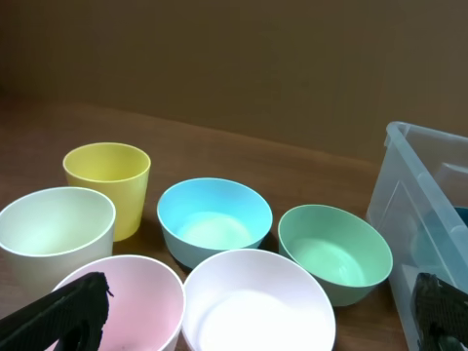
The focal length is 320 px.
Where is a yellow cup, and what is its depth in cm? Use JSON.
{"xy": [106, 166], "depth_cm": 33.5}
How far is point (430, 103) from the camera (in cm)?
57.0
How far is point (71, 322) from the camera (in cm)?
7.8
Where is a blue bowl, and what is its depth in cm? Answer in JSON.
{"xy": [214, 214], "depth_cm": 38.8}
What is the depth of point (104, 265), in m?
0.201
